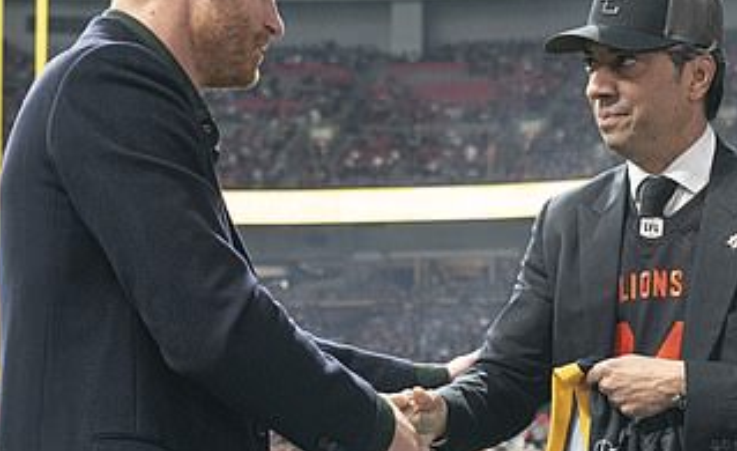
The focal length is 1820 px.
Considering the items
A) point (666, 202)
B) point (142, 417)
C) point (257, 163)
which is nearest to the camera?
point (142, 417)

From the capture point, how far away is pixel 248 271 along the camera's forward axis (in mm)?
3179

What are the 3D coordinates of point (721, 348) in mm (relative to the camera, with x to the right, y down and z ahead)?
(683, 237, 3510)

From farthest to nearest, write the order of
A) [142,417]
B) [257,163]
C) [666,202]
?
[257,163], [666,202], [142,417]

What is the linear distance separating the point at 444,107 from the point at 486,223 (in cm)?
390

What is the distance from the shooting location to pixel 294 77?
162 feet

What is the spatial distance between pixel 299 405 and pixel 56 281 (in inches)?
18.9

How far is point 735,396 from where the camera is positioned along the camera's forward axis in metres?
3.36

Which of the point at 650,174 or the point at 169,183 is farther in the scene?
the point at 650,174

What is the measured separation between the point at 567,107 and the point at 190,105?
144 ft

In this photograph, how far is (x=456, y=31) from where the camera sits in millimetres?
50297

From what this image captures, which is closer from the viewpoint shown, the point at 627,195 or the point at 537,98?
the point at 627,195

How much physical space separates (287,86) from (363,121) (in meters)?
2.56

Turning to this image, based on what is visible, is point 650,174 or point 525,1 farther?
point 525,1

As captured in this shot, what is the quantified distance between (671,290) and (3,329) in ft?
4.24

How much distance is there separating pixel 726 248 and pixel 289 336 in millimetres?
924

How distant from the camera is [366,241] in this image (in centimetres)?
4675

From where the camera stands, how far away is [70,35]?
47.6 m

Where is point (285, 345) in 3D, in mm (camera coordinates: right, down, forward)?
(-144, 207, 3138)

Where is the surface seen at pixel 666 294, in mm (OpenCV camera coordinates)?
(589, 137, 3590)

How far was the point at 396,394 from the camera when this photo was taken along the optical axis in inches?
156

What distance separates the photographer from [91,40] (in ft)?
10.8

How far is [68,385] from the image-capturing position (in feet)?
10.4
